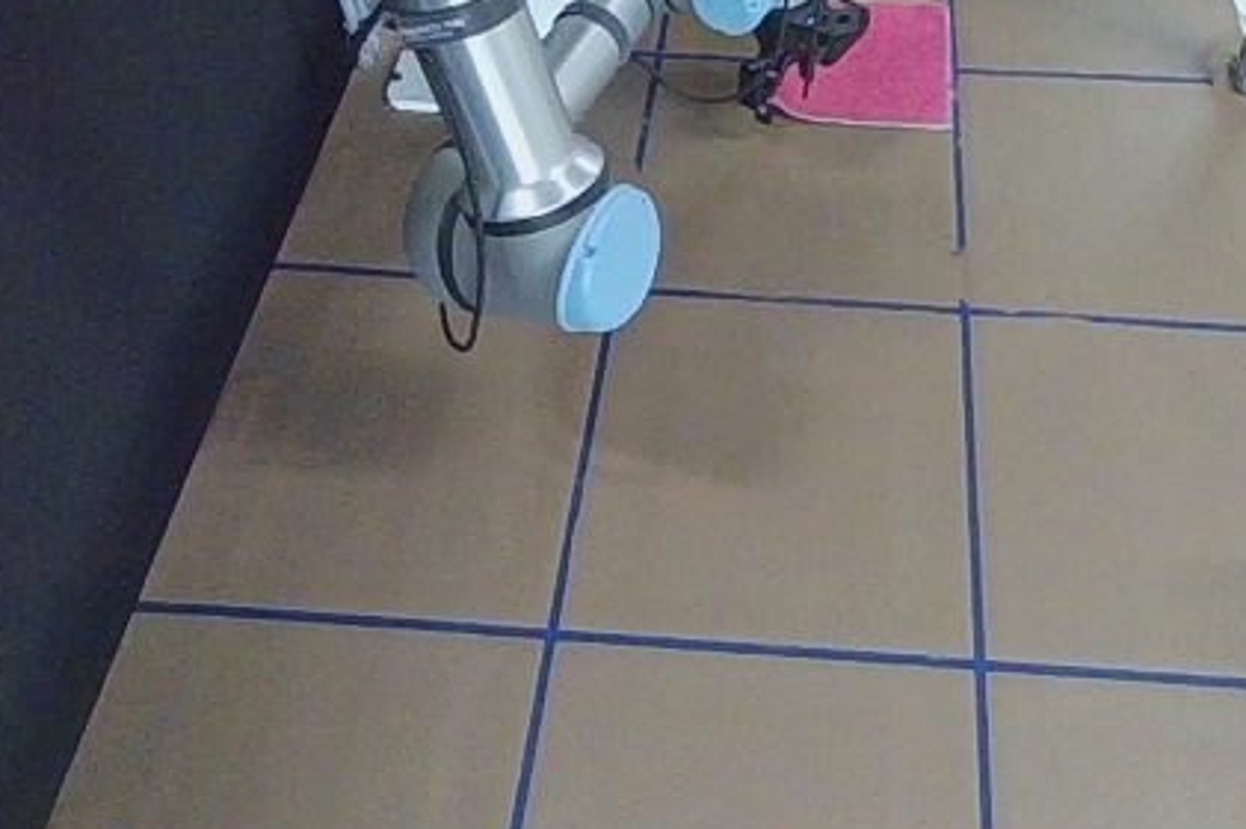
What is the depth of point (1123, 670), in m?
1.003
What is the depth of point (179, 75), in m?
1.196
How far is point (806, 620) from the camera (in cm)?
102.9
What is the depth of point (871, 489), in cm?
110.8
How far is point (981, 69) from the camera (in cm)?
146.3
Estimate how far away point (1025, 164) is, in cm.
136.8
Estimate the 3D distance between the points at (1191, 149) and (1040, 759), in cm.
79.6
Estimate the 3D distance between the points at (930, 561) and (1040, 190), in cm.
51.7
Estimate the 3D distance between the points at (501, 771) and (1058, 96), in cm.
105.2
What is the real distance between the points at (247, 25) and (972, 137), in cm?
92.2
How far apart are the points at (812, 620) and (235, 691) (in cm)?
53.3
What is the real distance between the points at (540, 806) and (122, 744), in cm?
37.9
